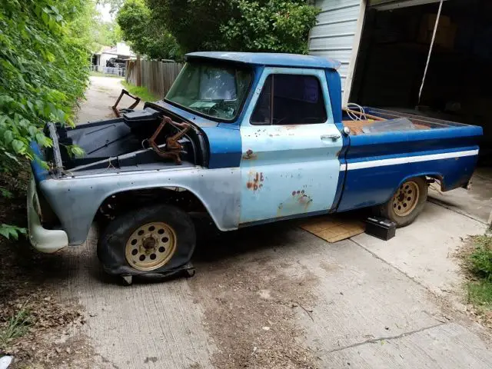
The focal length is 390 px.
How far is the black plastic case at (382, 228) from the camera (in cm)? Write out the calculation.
Opposite edges: (365, 225), (395, 232)
True size: about 39.0 cm
Apparent size = sqrt((395 - 365)^2 + (232 - 225)^2) = 31 px
Distance from the camera = focal length * true size / apparent size = 390 * 39.0 / 31 = 490.6 cm
